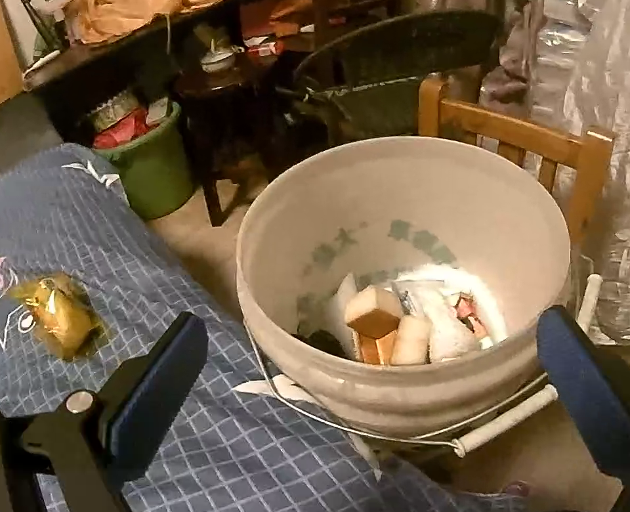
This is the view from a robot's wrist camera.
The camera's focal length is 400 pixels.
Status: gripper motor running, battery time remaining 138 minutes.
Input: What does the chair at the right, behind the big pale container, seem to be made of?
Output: Brown wood
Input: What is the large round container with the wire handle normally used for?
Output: It is normally used for holding or carrying things.
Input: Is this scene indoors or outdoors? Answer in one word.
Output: Indoors
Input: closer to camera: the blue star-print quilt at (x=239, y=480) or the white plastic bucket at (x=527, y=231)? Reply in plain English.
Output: Of the blue star-print quilt at (x=239, y=480) and the white plastic bucket at (x=527, y=231), nearest the camera position is the blue star-print quilt.
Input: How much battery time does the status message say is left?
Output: The status message says 138 minutes of battery time are left.
